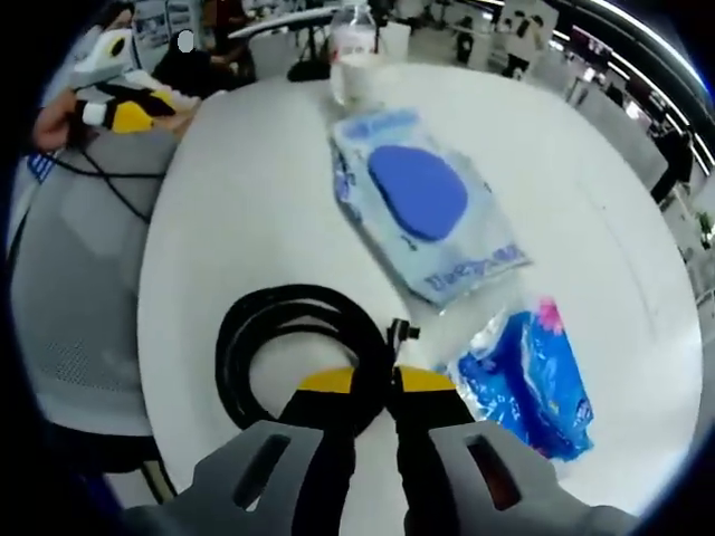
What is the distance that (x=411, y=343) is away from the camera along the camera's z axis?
0.140 m

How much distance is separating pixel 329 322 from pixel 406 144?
0.181 m

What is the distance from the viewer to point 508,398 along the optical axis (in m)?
0.111

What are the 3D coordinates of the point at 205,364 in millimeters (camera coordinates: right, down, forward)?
(-114, 71, 124)

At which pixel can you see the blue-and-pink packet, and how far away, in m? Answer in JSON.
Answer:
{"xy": [531, 380], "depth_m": 0.103}

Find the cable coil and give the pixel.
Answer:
[293,346]

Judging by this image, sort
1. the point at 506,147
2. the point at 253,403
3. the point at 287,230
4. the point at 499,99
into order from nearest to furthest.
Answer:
the point at 253,403
the point at 287,230
the point at 506,147
the point at 499,99

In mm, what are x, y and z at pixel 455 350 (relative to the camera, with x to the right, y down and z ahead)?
(55, 57, 138)

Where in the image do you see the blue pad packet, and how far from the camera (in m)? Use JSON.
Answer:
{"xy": [429, 201], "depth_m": 0.178}

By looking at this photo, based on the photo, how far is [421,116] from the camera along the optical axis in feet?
0.886

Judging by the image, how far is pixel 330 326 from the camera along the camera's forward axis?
0.460 ft

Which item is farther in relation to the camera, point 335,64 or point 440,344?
point 335,64

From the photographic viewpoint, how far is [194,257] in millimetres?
162

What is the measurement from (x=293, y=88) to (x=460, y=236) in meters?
0.380

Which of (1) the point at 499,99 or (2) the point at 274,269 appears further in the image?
(1) the point at 499,99

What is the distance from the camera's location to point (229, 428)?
0.106 metres

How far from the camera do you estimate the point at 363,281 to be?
15.8cm

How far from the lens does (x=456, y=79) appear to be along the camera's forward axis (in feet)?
1.260

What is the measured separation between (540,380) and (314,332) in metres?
0.144

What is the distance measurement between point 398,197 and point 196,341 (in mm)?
190
